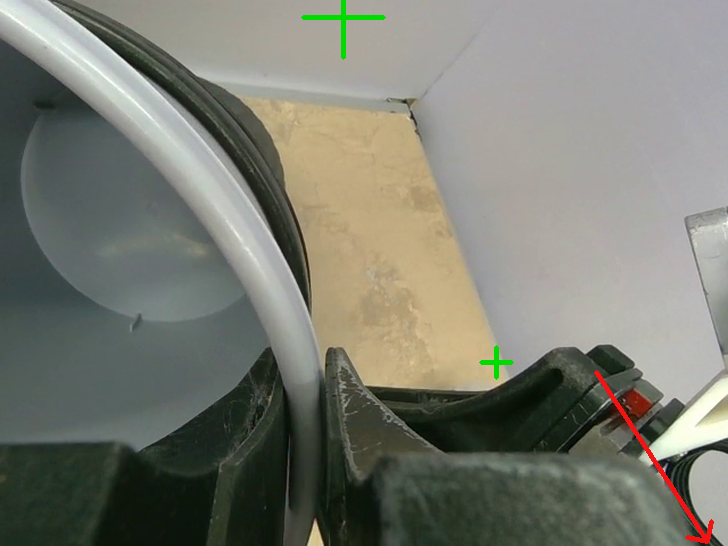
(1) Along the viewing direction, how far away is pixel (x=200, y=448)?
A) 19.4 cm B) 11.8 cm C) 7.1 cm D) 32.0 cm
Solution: C) 7.1 cm
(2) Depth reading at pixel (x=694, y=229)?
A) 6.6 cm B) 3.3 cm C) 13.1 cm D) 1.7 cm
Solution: C) 13.1 cm
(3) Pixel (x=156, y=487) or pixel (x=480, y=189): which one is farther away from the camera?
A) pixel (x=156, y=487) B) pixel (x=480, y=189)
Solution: B) pixel (x=480, y=189)
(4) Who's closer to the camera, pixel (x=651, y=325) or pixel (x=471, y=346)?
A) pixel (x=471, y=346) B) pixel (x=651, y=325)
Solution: B) pixel (x=651, y=325)
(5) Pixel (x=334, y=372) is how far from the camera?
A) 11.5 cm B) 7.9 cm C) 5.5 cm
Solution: A) 11.5 cm
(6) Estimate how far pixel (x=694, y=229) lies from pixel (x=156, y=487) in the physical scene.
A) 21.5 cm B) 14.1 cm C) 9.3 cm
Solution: B) 14.1 cm
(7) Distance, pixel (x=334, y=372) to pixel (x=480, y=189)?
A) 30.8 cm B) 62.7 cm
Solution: B) 62.7 cm
